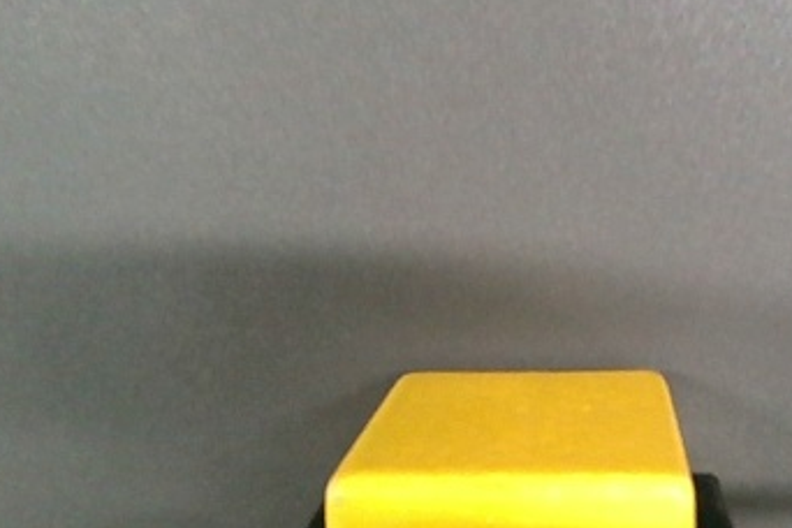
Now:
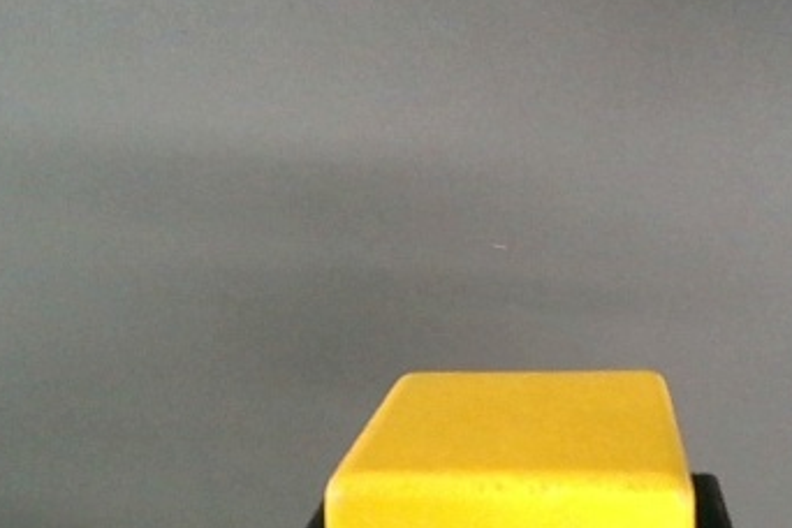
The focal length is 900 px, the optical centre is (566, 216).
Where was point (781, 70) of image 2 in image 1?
out of view
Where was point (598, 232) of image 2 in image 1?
[165, 91]
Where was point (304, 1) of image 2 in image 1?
out of view
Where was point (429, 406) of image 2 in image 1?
moved
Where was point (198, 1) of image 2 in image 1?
out of view
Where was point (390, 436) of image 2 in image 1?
moved
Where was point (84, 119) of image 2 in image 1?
out of view
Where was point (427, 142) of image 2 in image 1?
out of view
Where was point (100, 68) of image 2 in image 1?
out of view
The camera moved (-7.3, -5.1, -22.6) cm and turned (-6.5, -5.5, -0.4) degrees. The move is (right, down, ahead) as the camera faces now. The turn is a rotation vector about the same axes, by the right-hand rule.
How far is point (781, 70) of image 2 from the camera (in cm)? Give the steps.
Match in image 1: out of view, so can't triangulate
Depth by eye ≈ 37.8 cm
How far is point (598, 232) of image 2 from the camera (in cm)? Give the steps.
Match in image 1: (165, 91)
Lens distortion: small
With the camera's turn undone = (165, 91) rotated by (6.5, 5.5, 0.4) degrees = (258, -11)
Disparity in x = 258 − 598 = -340 px
Pixels from centre = 258 − 566 = -308 px
Depth = (focal length × move right − pixels from centre × move ahead) / disparity = (900 × (-7.3) − (-308) × (-22.6)) / (-340) = (-6570 − 6960.8) / (-340) = -13530.8 / (-340) = 39.8 cm
